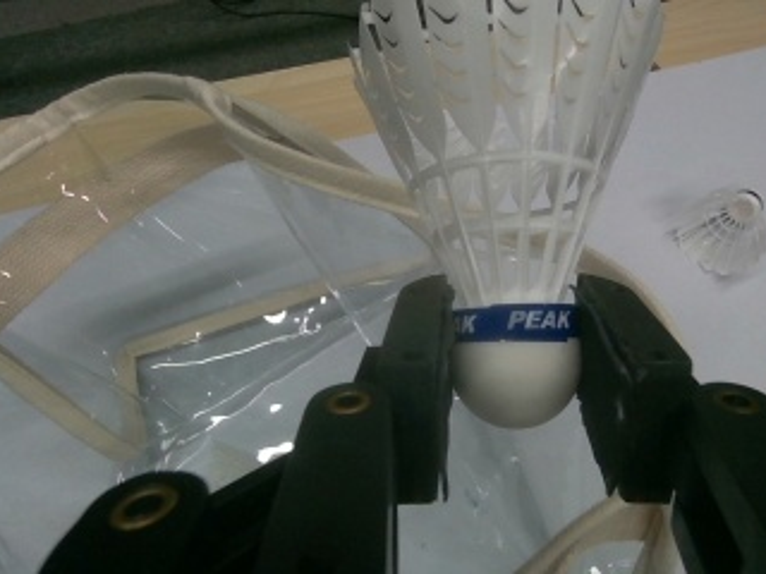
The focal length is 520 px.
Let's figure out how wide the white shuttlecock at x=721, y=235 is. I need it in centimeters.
roughly 7.0 cm

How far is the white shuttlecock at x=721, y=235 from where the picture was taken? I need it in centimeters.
roughly 41.1 cm

